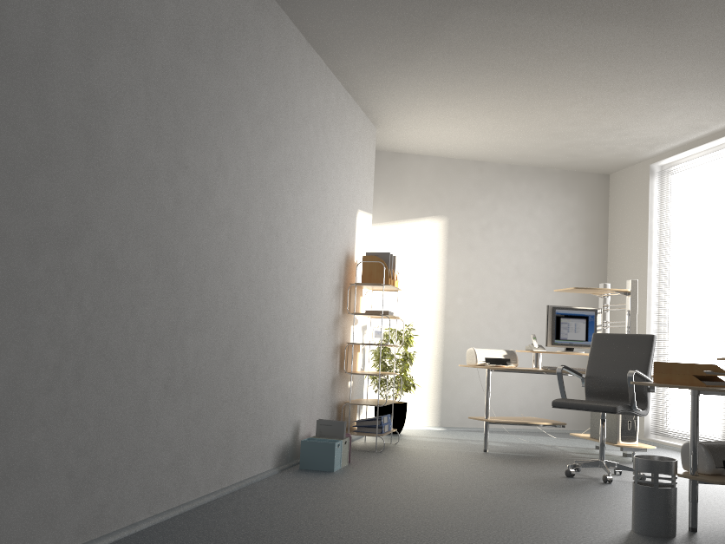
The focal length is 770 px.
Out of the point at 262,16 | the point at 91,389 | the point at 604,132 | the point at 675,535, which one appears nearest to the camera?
the point at 91,389

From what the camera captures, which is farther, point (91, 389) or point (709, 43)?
point (709, 43)

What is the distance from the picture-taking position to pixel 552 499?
4.56 m

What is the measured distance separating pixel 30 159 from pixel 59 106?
0.26m

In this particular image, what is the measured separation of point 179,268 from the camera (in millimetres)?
3717

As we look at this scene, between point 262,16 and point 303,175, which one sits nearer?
point 262,16

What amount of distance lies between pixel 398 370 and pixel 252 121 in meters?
4.05

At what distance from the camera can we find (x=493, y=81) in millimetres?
6116

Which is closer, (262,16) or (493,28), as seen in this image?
(262,16)

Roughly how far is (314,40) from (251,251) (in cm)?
178

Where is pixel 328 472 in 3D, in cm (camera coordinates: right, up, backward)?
(-23, -134, -513)

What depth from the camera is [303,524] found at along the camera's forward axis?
3.61 m

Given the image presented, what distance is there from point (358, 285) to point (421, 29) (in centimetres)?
219

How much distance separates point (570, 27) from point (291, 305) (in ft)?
8.54

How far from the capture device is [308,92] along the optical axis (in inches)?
218

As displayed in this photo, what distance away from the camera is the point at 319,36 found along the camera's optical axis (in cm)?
541

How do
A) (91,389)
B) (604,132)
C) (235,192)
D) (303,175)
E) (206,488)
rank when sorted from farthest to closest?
(604,132), (303,175), (235,192), (206,488), (91,389)

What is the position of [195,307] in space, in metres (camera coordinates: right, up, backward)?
(-0.84, -0.18, -3.89)

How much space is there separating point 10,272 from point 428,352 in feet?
20.2

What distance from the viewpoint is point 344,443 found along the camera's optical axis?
5419 millimetres

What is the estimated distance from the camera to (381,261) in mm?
6599

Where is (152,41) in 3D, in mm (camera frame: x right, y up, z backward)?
(-932, 1021, -3429)

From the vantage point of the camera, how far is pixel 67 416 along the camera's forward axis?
2877 millimetres
